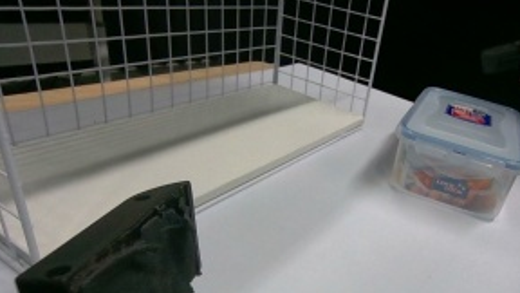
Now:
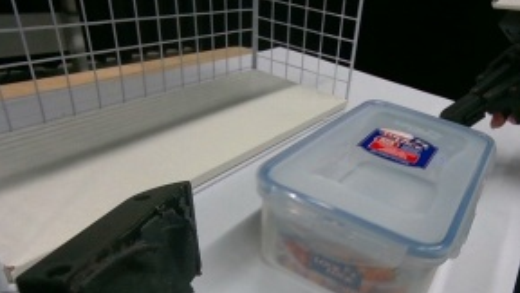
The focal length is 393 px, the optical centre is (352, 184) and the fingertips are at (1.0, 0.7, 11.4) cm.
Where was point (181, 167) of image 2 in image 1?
[204, 177]
